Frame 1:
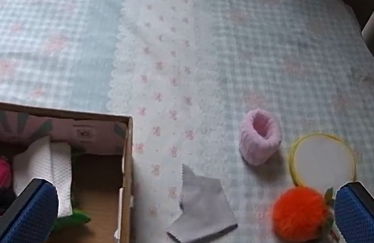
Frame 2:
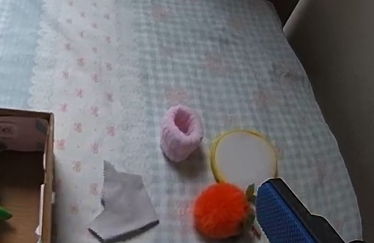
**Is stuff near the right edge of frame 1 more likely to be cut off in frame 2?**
No

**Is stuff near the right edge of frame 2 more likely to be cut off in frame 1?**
Yes

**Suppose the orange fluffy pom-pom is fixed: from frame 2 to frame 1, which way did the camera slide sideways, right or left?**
Left

